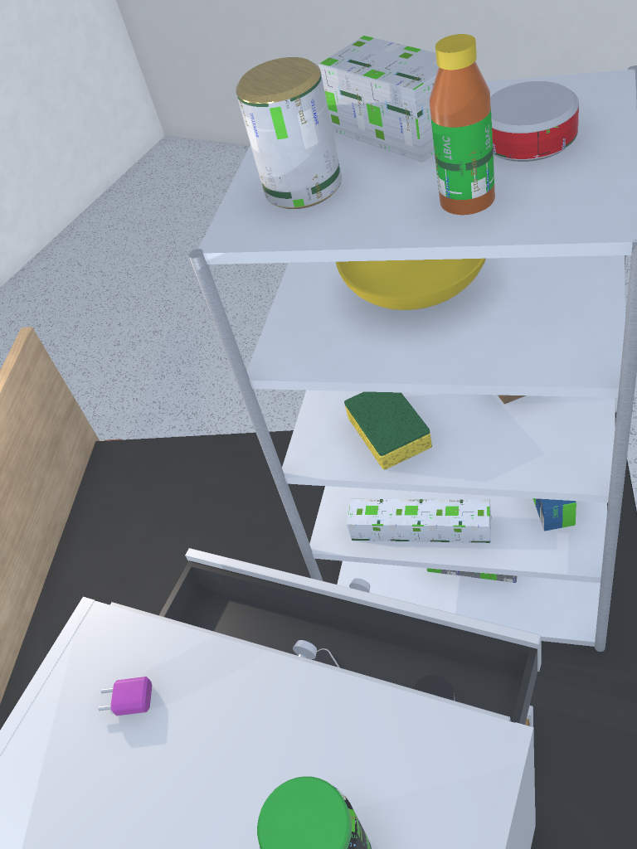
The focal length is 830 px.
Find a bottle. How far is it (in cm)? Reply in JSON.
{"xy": [462, 128], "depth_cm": 64.9}
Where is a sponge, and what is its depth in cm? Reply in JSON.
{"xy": [388, 426], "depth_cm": 95.9}
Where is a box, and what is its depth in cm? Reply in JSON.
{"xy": [382, 95], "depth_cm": 75.7}
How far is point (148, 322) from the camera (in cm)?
320.9
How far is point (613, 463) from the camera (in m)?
0.831
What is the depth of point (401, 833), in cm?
73.9
